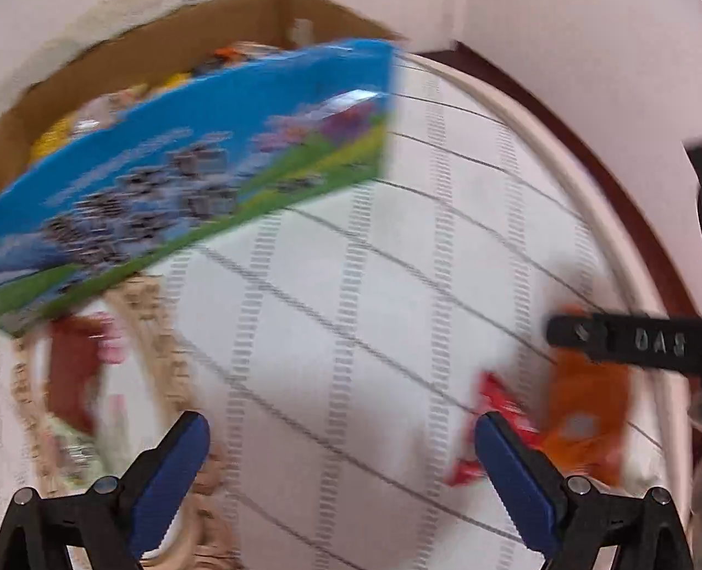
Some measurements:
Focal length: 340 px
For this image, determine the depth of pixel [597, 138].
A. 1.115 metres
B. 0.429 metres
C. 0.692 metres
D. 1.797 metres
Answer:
A
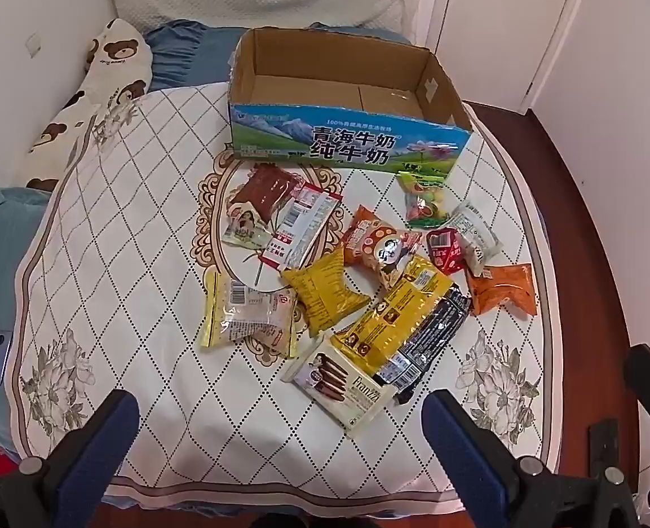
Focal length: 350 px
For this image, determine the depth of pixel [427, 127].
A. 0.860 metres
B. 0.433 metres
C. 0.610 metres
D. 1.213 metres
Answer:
B
